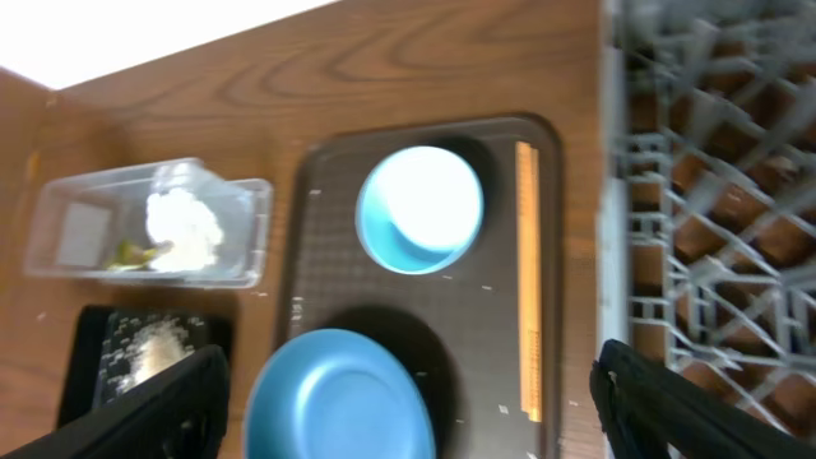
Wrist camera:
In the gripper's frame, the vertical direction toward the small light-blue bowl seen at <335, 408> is down.
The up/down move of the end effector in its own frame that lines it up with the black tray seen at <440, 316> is 172 mm down.
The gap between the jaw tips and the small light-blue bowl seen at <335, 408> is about 368 mm.
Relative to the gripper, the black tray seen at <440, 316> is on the right.
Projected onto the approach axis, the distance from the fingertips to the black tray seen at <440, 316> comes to 255 mm.
